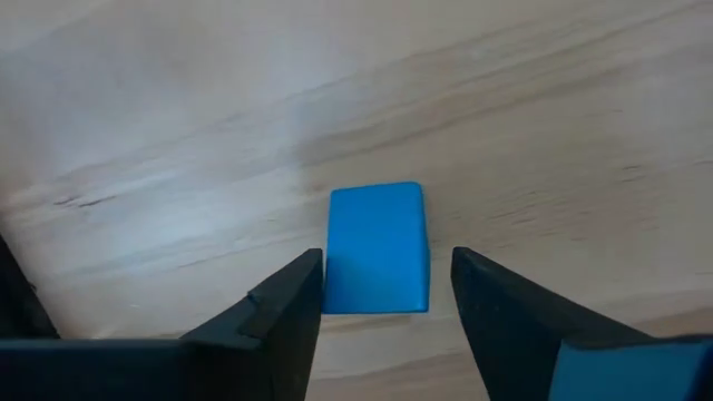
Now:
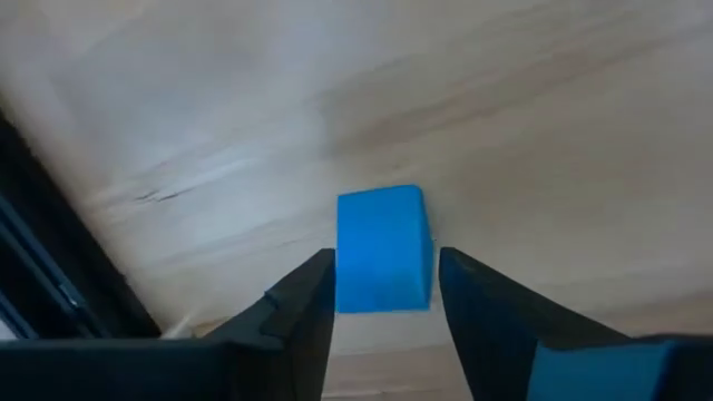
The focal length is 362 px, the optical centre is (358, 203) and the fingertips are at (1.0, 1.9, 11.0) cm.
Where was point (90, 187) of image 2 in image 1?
[5, 188]
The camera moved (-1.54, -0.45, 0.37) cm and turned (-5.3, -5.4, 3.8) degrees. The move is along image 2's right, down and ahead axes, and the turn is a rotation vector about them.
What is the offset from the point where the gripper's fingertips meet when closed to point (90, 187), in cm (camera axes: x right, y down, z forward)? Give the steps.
In image 1: (5, 188)
Lens distortion: small
Without the rotation = (5, 188) rotated by (5.3, 5.4, -3.8) degrees = (63, 177)
Shift in x = 63 - 90 = -27 px
Pixels from centre = 63 - 358 = -295 px
Depth = (focal length · move right - pixels from centre · move ahead) / shift = (362 · (-1.54) - (-295) · 0.37) / (-27) = (-557.48 - (-109.15)) / (-27) = -448.33 / (-27) = 16.6 cm
Right of the camera ≈ -12.5 cm
Down from the camera ≈ -0.7 cm
From the fingertips = (right, down, depth) - fingertips = (-12.5, -0.7, 16.6) - (1.0, 1.9, 11.0) = (-13.5, -2.6, 5.6) cm
Between the fingers? no
